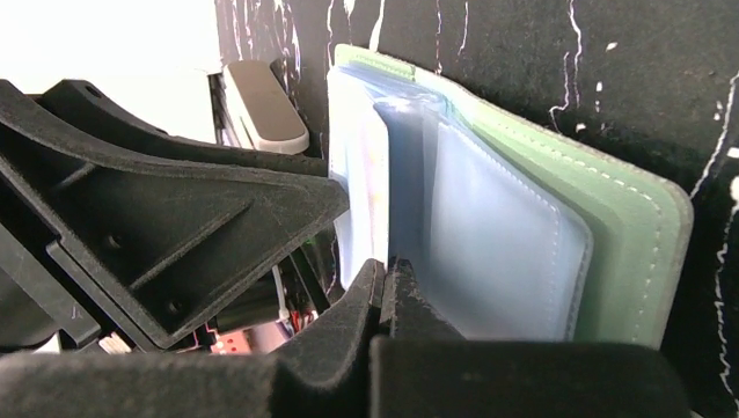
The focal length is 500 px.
Q1. Under 5 cm from the camera, the point at (588, 309)?
A1. No

Q2. Work out how far the point at (405, 165) is from the camera's viewpoint. No need to be exact.
A2. It's about 15 cm away.

Q3. From where this photo was taken, how far away is the point at (510, 114)? No need to be exact.
A3. Around 11 cm.

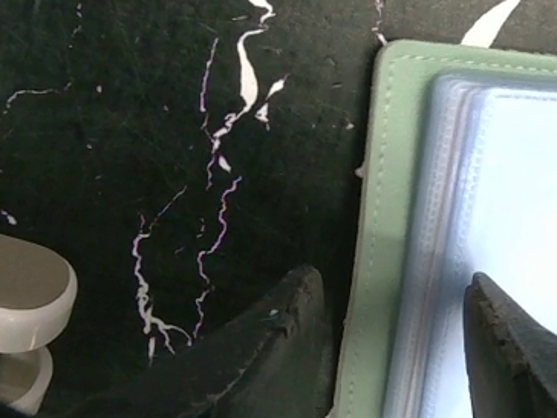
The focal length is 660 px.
Q4. Under 30 cm from the camera, the point at (380, 204)?
A4. Yes

Q5. Work out how far the point at (19, 218) is from the camera's viewpoint. No need to be exact.
A5. It's about 15 cm away.

Q6. From where this photo was taken, how far away is the point at (250, 233)? No need to be exact.
A6. Around 15 cm.

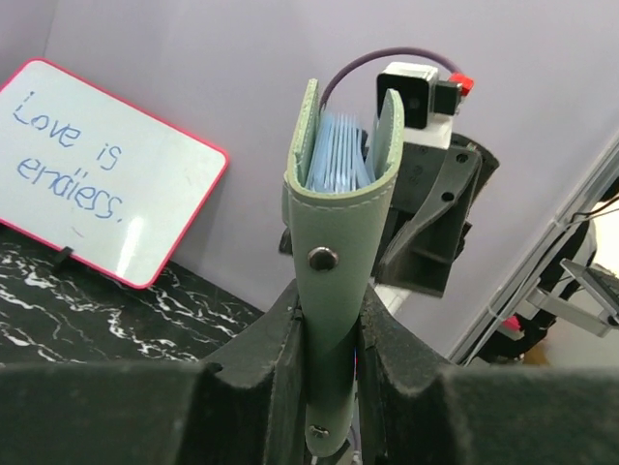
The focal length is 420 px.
Q7. Under 50 cm from the camera, the point at (546, 297)?
A7. No

Q8. Work out how far the point at (157, 29) is from the camera's viewpoint. No need to be exact.
A8. It's about 80 cm away.

Q9. From where this photo was taken, how far away is the point at (508, 166)? No need to be exact.
A9. Around 74 cm.

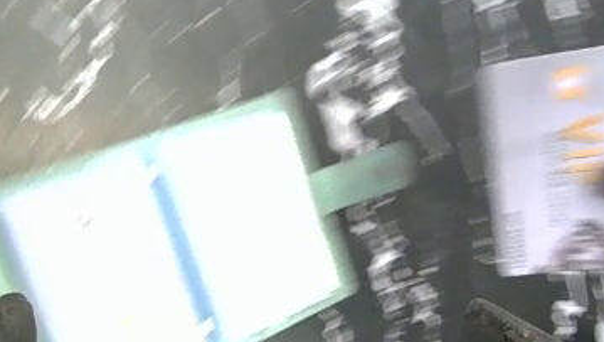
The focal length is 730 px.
Q10. Under 80 cm from the camera, the point at (354, 213)?
A10. Yes

Q11. Work out how far the point at (451, 277) is from the camera's viewpoint. No need to be exact.
A11. It's about 40 cm away.

Q12. From where this photo was taken, how far away is the point at (113, 182)? No need to be exact.
A12. Around 29 cm.

